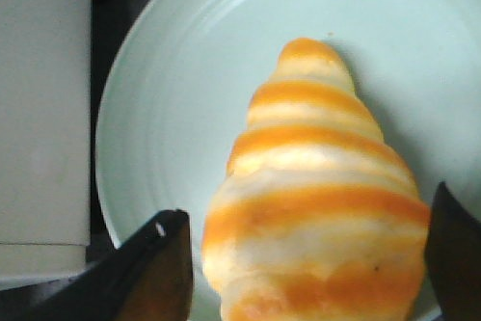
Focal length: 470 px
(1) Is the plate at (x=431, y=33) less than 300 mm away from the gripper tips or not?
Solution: Yep.
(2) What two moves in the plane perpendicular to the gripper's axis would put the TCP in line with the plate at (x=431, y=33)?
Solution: Right by 56 mm and up by 29 mm.
